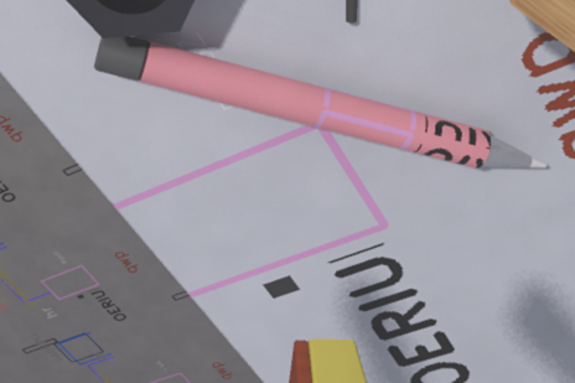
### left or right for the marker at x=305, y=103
right

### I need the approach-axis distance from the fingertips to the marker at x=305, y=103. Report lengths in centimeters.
13.9 centimeters

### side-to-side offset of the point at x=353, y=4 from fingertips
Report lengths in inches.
right by 2.2 inches

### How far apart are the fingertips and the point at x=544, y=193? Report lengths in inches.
8.7 inches

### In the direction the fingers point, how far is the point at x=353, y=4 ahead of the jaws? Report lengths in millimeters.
148 millimeters

